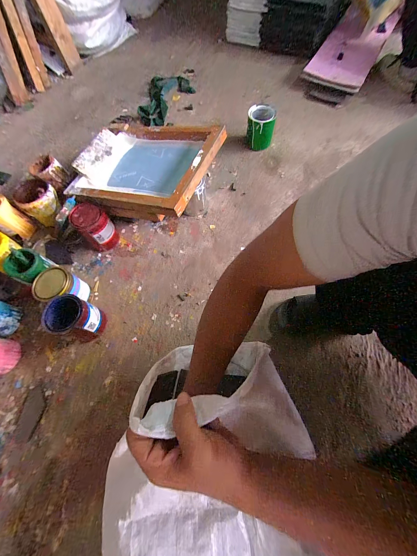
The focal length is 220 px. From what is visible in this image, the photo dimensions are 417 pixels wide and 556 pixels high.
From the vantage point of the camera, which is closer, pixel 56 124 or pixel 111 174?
pixel 111 174

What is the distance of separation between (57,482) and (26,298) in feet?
1.92

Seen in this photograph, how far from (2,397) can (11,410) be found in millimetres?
49

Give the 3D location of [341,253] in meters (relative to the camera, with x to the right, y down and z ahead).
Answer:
(0.135, -0.025, 0.225)

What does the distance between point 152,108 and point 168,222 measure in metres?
0.61

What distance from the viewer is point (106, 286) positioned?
0.76 m

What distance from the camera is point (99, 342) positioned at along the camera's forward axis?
687 millimetres

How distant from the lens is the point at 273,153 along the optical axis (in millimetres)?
923

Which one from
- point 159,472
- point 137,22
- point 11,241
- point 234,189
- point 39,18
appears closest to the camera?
point 159,472

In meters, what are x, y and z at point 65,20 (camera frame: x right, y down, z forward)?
(-0.686, -1.240, 1.065)

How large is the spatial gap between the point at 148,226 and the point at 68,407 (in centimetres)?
61.7

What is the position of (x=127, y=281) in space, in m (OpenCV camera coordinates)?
(-0.278, 0.012, 0.764)

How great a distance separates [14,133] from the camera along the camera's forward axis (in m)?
1.08

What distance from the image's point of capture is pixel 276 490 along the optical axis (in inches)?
9.33

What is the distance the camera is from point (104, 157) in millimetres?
788

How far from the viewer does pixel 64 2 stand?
3.408 ft

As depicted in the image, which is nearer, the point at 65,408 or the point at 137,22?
the point at 65,408

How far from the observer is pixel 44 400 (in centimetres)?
62.8

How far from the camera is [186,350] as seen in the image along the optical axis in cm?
58.5

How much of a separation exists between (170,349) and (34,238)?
0.66 meters

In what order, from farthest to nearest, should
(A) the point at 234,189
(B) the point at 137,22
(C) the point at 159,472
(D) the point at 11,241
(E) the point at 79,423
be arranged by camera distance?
(B) the point at 137,22
(A) the point at 234,189
(D) the point at 11,241
(E) the point at 79,423
(C) the point at 159,472

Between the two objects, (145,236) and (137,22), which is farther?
(137,22)

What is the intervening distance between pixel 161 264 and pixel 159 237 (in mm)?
108
